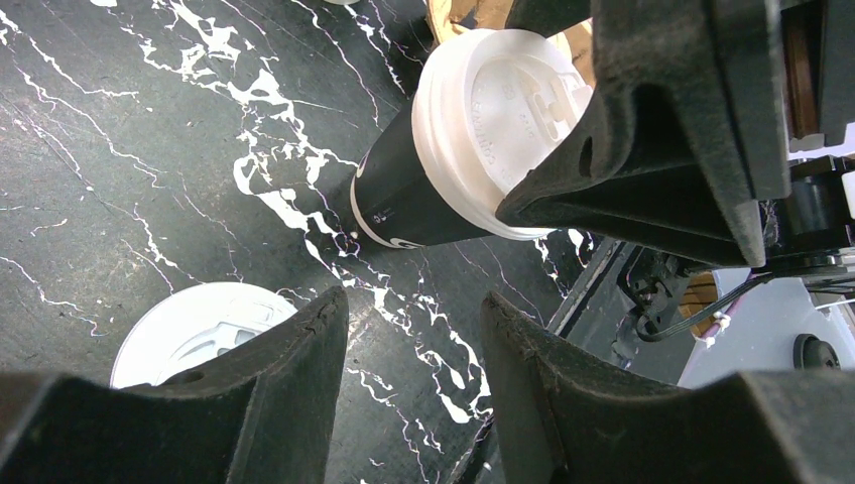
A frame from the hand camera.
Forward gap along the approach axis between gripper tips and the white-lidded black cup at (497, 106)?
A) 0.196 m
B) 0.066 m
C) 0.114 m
B
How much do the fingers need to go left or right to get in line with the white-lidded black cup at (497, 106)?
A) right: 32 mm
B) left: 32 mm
A
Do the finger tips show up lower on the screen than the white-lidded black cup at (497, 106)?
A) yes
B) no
A
